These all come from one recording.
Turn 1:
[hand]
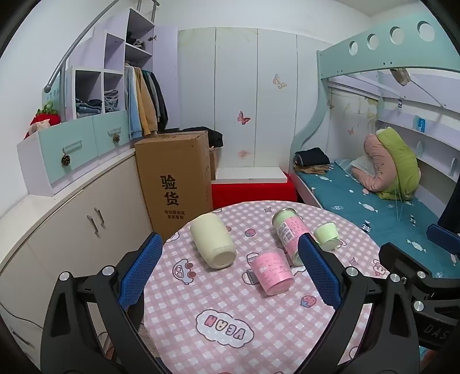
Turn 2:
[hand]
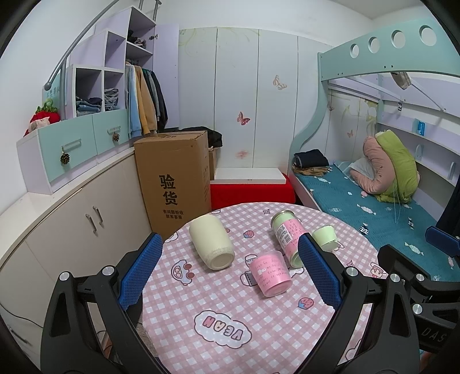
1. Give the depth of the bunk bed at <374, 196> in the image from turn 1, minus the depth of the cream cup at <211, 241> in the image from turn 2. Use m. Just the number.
0.770
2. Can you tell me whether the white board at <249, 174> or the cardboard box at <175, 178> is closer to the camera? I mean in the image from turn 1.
cardboard box
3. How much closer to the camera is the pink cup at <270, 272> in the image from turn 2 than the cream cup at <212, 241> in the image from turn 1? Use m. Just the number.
0.052
